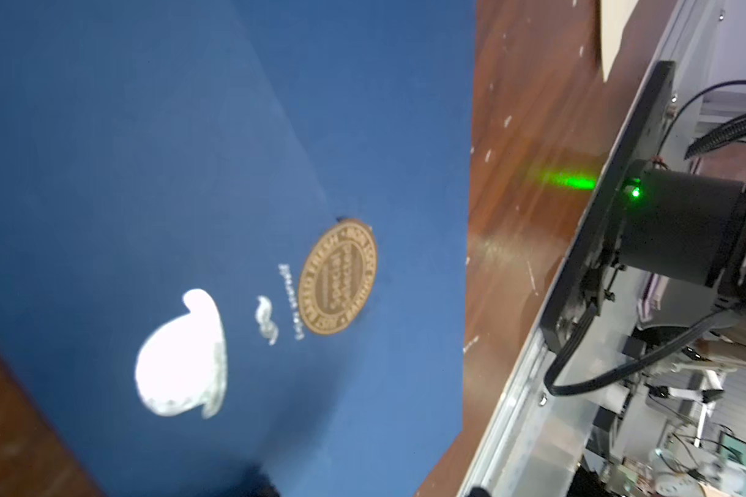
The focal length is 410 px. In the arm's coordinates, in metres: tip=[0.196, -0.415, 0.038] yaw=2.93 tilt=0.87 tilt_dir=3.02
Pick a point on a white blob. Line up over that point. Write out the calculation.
White blob: at (180, 365)
Spot straight below the gripper: (311, 448)
Offset right in the picture ≈ -0.028 m
Offset up in the picture ≈ 0.040 m
Picture right, in the arm's axes = (cos(yaw), sin(yaw)) = (cos(2.93), sin(2.93)) = (-0.978, 0.210)
Picture up, in the arm's axes = (-sin(yaw), cos(yaw)) = (-0.210, -0.978)
Move = offset right × picture right + offset up × picture up = -0.028 × (-0.978, 0.210) + 0.040 × (-0.210, -0.978) = (0.019, -0.045) m
Target = tip + move = (0.196, -0.415) + (0.019, -0.045) = (0.215, -0.460) m
Length of the move = √(0.019² + (-0.045)²) = 0.049 m
Lined up before the move (within 0.02 m)? 0.049 ≥ 0.02, so no
